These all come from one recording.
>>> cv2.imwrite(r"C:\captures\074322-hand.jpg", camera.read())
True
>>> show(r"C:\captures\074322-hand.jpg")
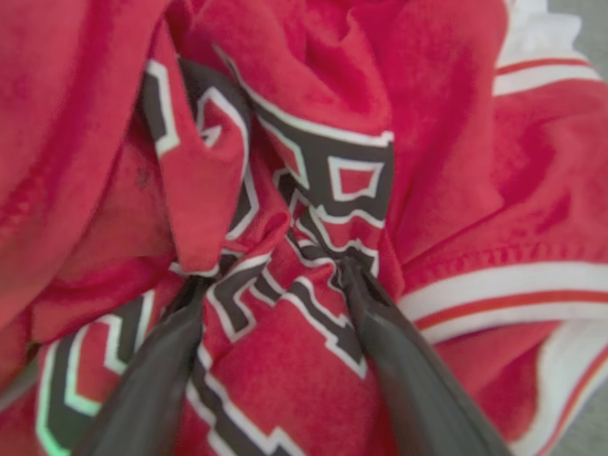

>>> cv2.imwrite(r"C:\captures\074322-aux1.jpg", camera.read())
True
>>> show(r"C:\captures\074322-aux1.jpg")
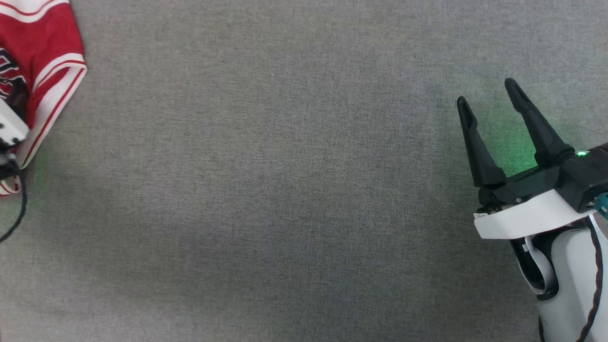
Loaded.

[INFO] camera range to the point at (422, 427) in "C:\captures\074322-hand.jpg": 6 cm
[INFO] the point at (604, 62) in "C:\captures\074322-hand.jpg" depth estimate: 15 cm
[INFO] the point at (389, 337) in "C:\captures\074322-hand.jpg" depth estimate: 7 cm
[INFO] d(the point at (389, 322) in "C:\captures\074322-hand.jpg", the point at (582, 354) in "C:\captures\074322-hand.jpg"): 8 cm
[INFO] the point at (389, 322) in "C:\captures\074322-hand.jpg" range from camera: 8 cm
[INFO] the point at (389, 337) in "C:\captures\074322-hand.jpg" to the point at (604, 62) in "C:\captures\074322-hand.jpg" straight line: 18 cm
